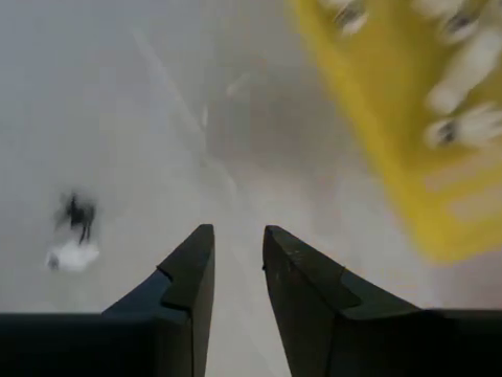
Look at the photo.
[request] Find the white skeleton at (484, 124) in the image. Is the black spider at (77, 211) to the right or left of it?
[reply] left
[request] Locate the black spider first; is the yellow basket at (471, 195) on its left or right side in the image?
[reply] right
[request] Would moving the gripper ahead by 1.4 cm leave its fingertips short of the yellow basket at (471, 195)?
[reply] yes
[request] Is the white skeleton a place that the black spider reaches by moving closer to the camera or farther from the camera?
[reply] closer
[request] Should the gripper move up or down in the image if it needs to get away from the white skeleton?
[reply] down
